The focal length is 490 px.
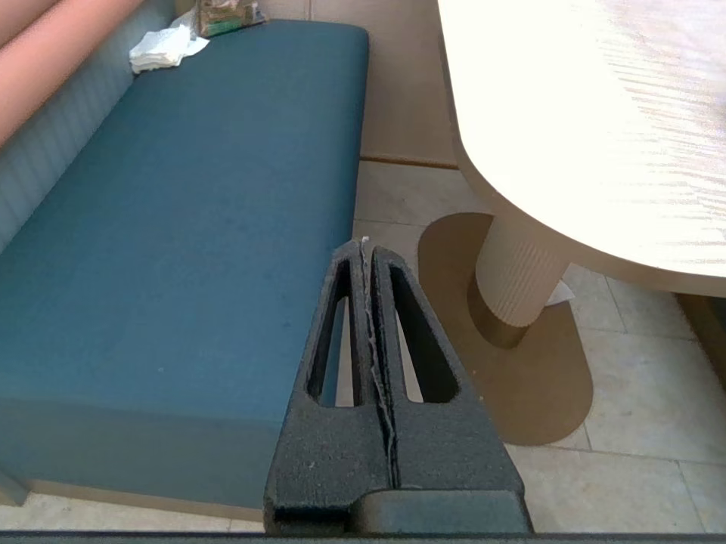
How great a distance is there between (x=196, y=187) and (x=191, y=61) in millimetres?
516

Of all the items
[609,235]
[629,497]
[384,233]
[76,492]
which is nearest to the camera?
[609,235]

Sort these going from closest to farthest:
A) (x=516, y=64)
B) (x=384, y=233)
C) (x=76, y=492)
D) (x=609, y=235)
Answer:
(x=609, y=235)
(x=516, y=64)
(x=76, y=492)
(x=384, y=233)

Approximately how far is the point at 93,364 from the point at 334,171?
0.529 metres

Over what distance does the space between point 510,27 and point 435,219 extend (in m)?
1.042

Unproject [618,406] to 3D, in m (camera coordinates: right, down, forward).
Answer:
(0.624, 0.330, 1.272)

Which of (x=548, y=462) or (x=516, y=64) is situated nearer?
(x=516, y=64)

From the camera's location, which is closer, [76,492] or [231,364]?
[231,364]

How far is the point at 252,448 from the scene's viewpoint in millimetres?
630

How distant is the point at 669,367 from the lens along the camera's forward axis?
1.365 m

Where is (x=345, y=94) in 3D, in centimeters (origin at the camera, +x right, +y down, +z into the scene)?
(-4.2, -40.8, 114.8)

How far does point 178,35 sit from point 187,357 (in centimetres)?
100.7

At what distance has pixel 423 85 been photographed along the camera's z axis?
5.535 feet

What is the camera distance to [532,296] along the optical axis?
116.1 cm

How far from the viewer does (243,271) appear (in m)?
0.724

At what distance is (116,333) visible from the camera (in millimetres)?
629

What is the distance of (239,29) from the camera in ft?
4.424

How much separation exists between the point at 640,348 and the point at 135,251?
129.8 centimetres

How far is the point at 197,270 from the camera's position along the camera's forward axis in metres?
0.718

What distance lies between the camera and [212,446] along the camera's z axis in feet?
2.075

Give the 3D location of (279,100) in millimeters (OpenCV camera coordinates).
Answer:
(-184, -376, 1083)

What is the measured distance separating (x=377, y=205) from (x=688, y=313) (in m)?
0.969

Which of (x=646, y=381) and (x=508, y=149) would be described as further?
(x=646, y=381)
